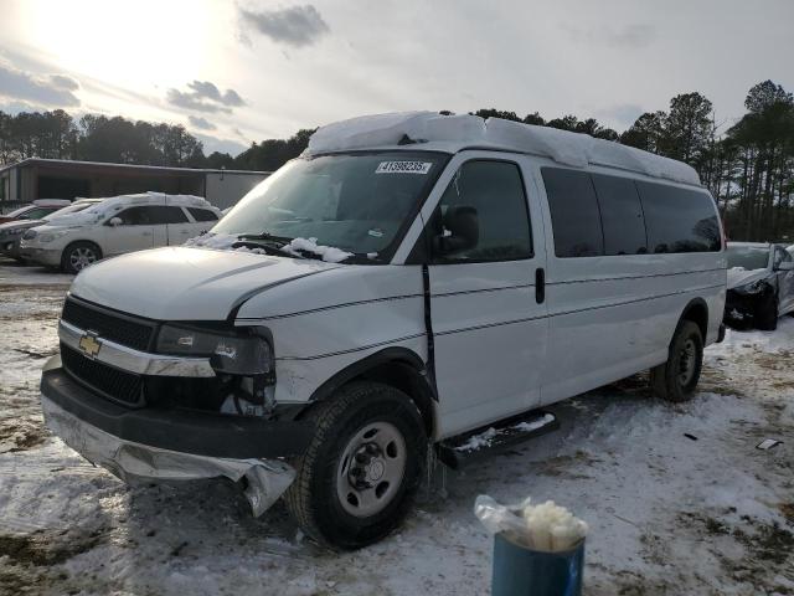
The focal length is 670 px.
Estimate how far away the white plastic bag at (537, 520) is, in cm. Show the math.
Edge pixels: (475, 517), (587, 531)
Actual size ≈ 38.1 cm
Size in the image = √((587 − 475)² + (531 − 517)²) = 113 px
Distance = focal length × actual size ÷ size in the image = 670 × 38.1 ÷ 113 = 225.9 cm
